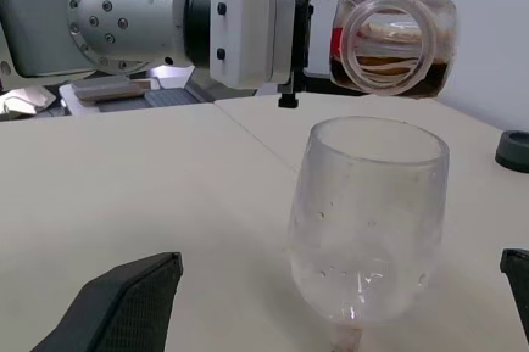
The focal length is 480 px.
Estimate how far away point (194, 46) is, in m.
0.26
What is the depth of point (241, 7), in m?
0.21
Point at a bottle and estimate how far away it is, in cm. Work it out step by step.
Pixel: (391, 38)
Opposite edges: (332, 36), (454, 51)
Apparent size = √((454 − 332)² + (51 − 36)²) = 123 px
Actual size ≈ 5.5 cm
Depth = focal length × actual size ÷ apparent size = 480 × 5.5 ÷ 123 = 21.5 cm
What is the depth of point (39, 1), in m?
0.26
